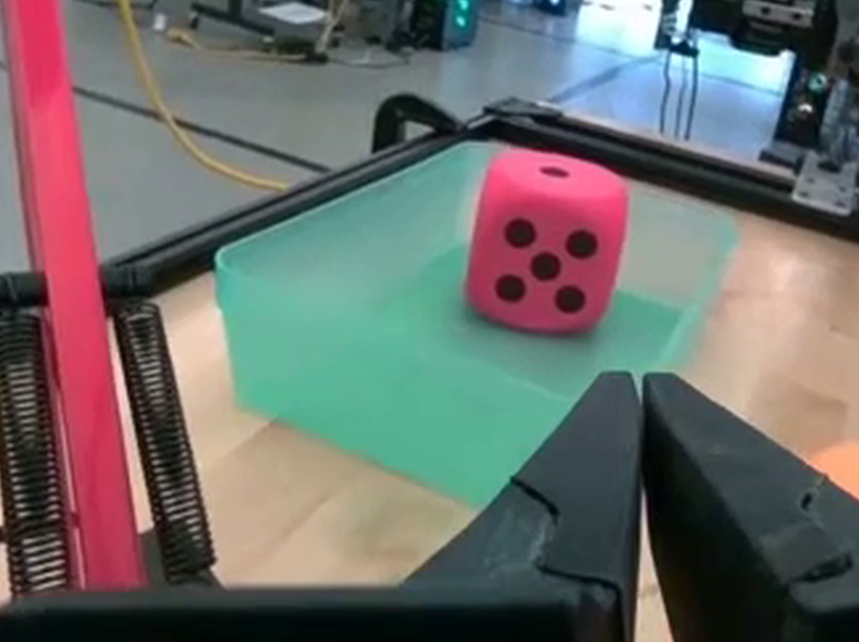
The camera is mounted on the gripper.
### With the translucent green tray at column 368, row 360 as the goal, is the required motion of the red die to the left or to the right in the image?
Left

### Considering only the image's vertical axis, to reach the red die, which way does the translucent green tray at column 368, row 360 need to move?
Up

